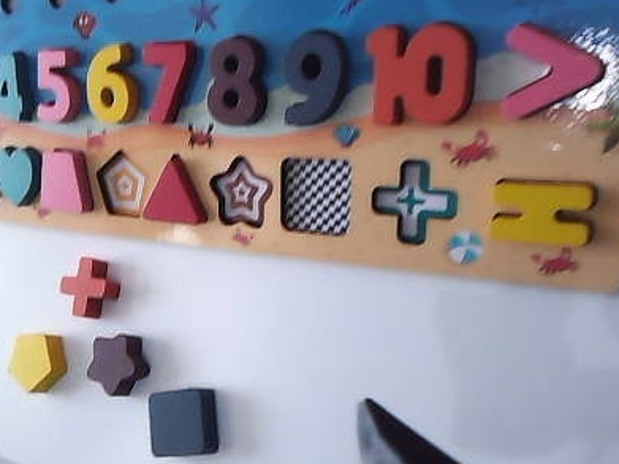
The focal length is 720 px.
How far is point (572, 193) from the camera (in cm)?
25.7
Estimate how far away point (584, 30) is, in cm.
24.8
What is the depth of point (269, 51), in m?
0.312
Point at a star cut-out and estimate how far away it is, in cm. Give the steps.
Position in the image: (243, 190)
Opposite edges: (218, 174), (263, 219)
Size in pixels = √((263 − 218)² + (219 − 174)²) = 64 px
Real size ≈ 3.1 cm
Distance from the camera = focal length × real size ÷ size in pixels = 720 × 3.1 ÷ 64 = 34.9 cm
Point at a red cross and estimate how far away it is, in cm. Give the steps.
Position in the image: (91, 287)
Opposite edges: (73, 305), (107, 269)
Size in pixels = √((107 − 73)² + (305 − 269)²) = 50 px
Real size ≈ 2.6 cm
Distance from the camera = focal length × real size ÷ size in pixels = 720 × 2.6 ÷ 50 = 37.4 cm
